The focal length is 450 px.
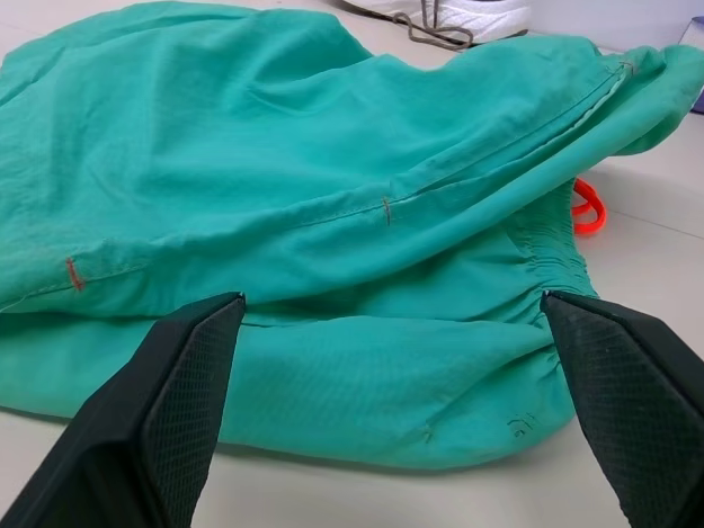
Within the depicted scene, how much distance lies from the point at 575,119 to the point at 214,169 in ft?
0.475

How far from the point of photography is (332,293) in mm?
155

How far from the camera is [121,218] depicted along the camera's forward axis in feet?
0.522

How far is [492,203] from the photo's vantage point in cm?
15.7

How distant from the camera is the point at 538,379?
0.130 m

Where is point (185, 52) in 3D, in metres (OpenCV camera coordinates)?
(-0.082, -0.105, 0.217)

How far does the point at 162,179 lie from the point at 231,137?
0.044 m

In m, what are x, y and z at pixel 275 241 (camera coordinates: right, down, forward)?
(-0.025, -0.007, 0.145)

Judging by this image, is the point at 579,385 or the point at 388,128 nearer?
the point at 579,385

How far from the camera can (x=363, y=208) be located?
15.0cm

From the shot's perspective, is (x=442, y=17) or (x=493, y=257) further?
(x=442, y=17)

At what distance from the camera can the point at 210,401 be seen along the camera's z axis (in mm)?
80

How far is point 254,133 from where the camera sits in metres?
0.208

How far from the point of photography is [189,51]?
0.717 ft

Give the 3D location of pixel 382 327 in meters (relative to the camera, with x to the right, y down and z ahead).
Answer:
(0.009, 0.019, 0.134)

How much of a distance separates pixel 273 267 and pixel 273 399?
0.042 metres

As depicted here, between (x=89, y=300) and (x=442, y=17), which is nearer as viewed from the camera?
(x=89, y=300)

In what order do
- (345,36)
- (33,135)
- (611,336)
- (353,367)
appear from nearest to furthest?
(611,336) → (353,367) → (33,135) → (345,36)

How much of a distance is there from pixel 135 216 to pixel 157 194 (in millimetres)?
13

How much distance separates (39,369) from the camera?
0.429 feet

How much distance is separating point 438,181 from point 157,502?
0.426 ft

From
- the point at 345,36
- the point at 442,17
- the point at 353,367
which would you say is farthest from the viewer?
the point at 442,17
